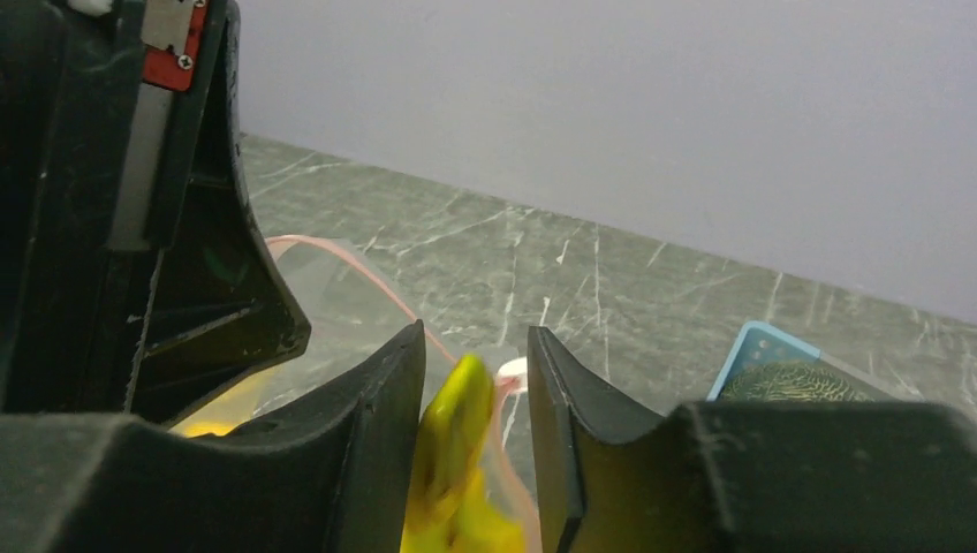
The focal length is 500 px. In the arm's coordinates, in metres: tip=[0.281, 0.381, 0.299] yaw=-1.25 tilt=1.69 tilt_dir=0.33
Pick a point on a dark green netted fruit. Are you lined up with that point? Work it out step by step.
Dark green netted fruit: pixel (798, 380)
Going straight down, the gripper lands: below the picture
Offset right in the picture ≈ 0.236 m
Offset up in the picture ≈ 0.117 m
Picture right, in the arm's axes = (cos(yaw), sin(yaw)) = (cos(-1.25), sin(-1.25)) = (0.315, -0.949)
Picture up, in the arm's axes = (-sin(yaw), cos(yaw)) = (0.949, 0.315)
Move = offset right × picture right + offset up × picture up = 0.236 × (0.315, -0.949) + 0.117 × (0.949, 0.315) = (0.185, -0.187) m
Target = tip + move = (0.281, 0.381) + (0.185, -0.187) = (0.466, 0.194) m
Length of the move = √(0.185² + (-0.187)²) = 0.263 m
Lined up (within 0.02 m)? 0.263 ≥ 0.02, so no
